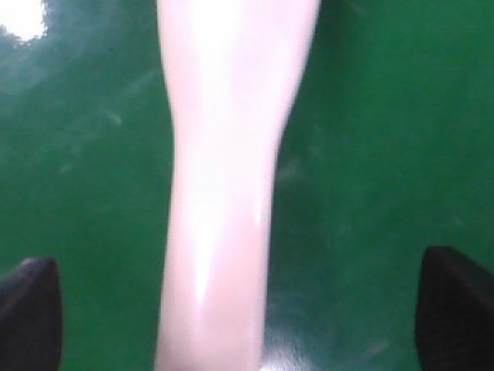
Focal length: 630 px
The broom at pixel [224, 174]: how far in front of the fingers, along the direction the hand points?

Close to 3.2 centimetres.

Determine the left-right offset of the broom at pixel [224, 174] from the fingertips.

Estimate: 0.3 centimetres to the left.

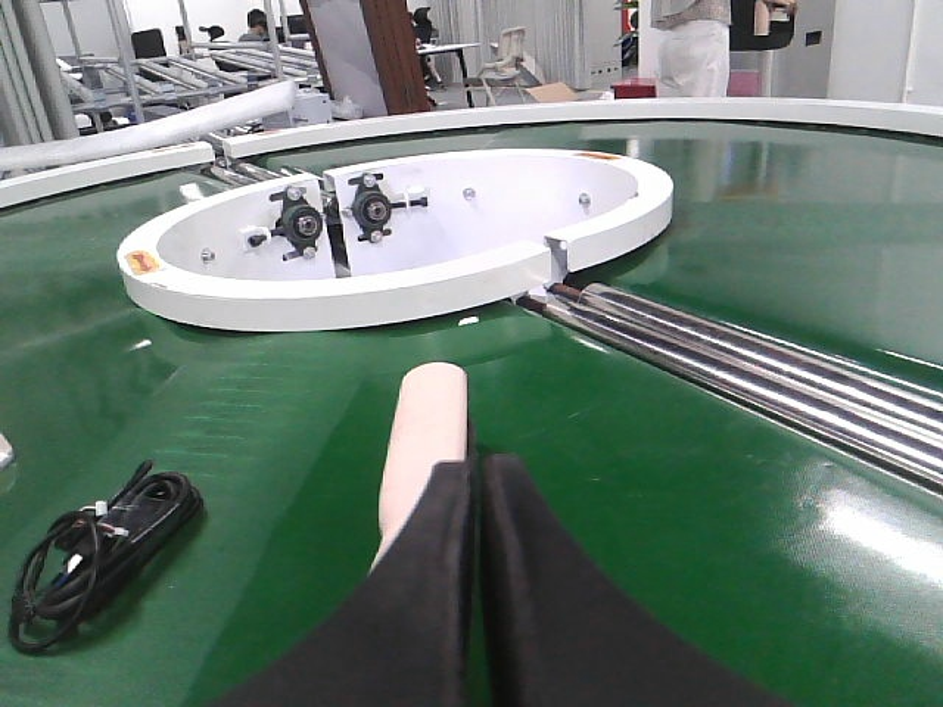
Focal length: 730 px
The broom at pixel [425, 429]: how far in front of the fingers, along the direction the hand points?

Close to 21.9 centimetres.

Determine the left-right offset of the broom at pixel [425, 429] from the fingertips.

Estimate: 2.2 centimetres to the left.

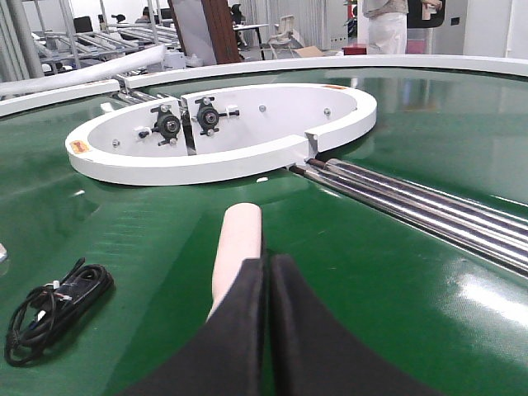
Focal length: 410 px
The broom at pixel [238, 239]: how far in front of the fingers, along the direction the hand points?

Close to 22.0 centimetres.

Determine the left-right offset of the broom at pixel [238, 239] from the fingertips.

Estimate: 2.2 centimetres to the left.

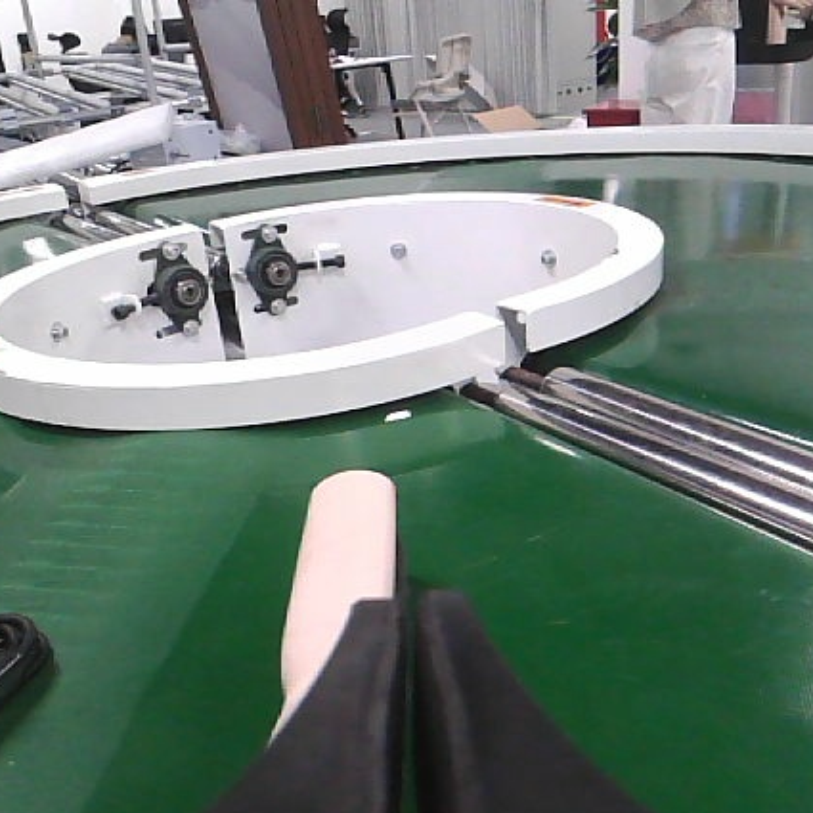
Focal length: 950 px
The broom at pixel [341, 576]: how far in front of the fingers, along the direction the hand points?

Close to 20.5 centimetres.

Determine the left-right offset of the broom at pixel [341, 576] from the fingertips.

Estimate: 2.1 centimetres to the left.

